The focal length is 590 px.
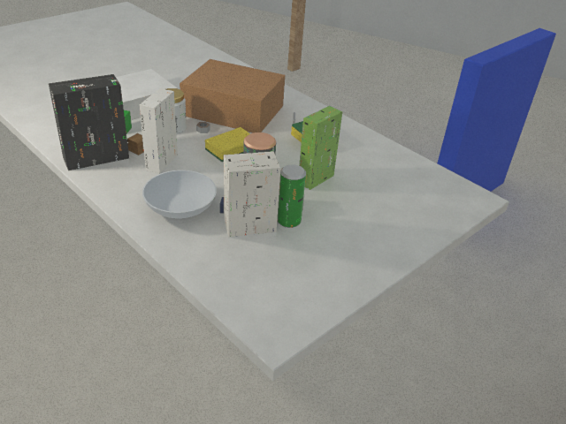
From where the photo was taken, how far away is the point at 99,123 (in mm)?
1352

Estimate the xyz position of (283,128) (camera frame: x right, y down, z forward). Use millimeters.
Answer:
(1, -229, 1608)

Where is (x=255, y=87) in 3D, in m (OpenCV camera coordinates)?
(-0.075, -0.337, 1.578)

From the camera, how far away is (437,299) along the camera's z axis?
2.173 m

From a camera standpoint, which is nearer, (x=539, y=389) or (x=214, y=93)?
(x=214, y=93)

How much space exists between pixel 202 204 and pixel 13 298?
44.11 inches

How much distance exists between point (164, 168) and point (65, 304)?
899 mm

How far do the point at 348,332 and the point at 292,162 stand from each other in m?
0.795

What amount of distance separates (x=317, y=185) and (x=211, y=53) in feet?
2.700

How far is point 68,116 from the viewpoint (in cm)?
130.7

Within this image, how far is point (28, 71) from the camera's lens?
5.868 feet

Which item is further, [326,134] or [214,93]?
[214,93]

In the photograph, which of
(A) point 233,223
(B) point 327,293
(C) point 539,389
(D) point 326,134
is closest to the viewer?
(B) point 327,293

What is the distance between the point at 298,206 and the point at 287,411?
81.0 cm

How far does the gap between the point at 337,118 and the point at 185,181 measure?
1.229 ft

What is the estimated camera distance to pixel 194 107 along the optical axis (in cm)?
159.8

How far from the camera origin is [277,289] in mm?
1116

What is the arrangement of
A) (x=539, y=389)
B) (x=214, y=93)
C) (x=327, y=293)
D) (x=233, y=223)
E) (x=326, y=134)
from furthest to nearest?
(x=539, y=389) > (x=214, y=93) > (x=326, y=134) > (x=233, y=223) > (x=327, y=293)

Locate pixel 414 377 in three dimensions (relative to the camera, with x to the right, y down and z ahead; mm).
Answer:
(423, 534, 1887)

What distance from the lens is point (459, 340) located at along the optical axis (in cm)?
202.3

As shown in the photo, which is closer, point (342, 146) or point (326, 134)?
point (326, 134)

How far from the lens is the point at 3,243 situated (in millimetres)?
2273

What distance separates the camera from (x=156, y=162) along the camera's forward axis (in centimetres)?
137.9
